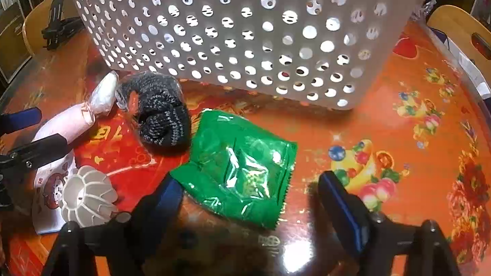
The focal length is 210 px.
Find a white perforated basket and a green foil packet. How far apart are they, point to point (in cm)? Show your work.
White perforated basket: pixel (252, 21), depth: about 10.7 cm
Green foil packet: pixel (242, 174), depth: about 11.7 cm
Offset in the image plane: about 8.6 cm
Depth offset = 11.7 - 10.7 = 1.0 cm
Straight-line distance = sqrt(offset in the image plane^2 + depth offset^2) = sqrt(8.6^2 + 1.0^2) = 8.7 cm
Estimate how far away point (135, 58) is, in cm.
16.2
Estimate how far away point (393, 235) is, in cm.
5.7
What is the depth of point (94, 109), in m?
0.146
